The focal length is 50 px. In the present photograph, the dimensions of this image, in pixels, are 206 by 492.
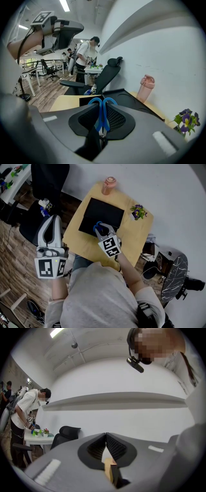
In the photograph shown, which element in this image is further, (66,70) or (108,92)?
(66,70)

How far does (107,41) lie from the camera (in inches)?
35.63

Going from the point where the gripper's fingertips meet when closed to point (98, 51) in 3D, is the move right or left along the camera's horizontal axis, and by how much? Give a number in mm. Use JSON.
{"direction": "left", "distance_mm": 214}

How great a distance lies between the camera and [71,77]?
206.3cm

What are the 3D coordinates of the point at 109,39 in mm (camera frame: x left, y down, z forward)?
(-107, -825, 787)

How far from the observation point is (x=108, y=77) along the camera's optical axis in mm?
587

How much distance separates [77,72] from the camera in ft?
2.724

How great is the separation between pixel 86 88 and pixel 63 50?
439.0cm

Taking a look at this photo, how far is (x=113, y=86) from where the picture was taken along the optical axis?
0.905 m

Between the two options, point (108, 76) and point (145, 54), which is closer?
point (145, 54)

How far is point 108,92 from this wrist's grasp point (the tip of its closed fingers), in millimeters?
103

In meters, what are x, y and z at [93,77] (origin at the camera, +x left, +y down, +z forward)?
(0.543, -0.180, 2.591)

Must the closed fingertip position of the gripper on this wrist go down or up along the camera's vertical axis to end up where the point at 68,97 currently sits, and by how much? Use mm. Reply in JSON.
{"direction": "down", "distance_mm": 48}

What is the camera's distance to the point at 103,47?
1.347 m

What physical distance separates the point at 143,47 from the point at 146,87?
1.240 feet

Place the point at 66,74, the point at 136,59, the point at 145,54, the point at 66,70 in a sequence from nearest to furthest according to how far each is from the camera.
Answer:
the point at 145,54
the point at 136,59
the point at 66,74
the point at 66,70

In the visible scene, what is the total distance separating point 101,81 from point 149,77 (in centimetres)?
54.4

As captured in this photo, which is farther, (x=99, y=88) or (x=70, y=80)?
(x=70, y=80)

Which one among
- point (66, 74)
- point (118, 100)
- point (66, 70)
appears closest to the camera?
point (118, 100)

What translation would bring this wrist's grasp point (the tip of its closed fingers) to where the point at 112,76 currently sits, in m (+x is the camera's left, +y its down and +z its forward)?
(-0.101, -0.098, 0.440)

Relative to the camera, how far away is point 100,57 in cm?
220.9

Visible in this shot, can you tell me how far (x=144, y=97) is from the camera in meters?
0.238

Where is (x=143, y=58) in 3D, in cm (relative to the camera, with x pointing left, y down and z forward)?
(-35.3, -20.0, 34.1)

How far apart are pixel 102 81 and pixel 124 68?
1.108 ft

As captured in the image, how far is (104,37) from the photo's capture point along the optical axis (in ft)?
3.598

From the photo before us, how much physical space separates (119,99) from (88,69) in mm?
1005

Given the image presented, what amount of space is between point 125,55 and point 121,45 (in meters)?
0.211
